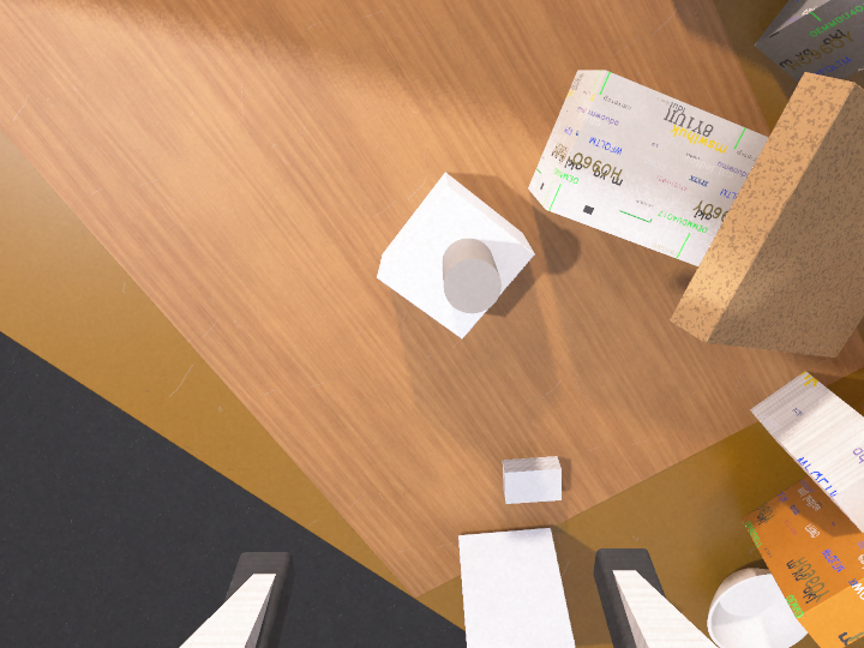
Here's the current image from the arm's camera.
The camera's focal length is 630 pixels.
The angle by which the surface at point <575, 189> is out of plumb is 90 degrees.
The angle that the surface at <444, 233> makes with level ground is 0 degrees.
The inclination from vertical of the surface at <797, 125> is 31 degrees.
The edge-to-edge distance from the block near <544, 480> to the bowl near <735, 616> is 14.1cm.
